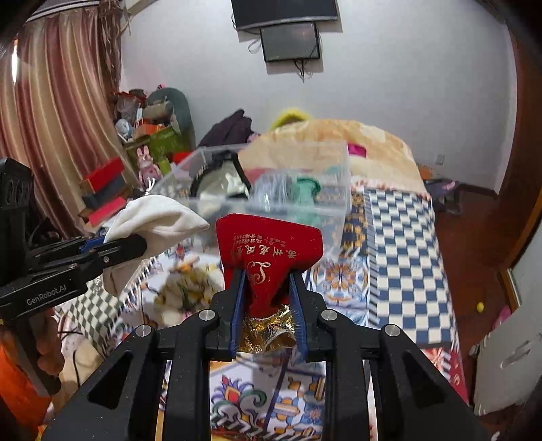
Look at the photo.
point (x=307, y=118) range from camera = 1.413 m.
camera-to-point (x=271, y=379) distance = 0.136 m.
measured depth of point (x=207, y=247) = 0.268 m.
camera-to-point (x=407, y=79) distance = 0.954 m.
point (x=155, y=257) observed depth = 0.271 m.
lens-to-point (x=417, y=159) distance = 1.321 m.
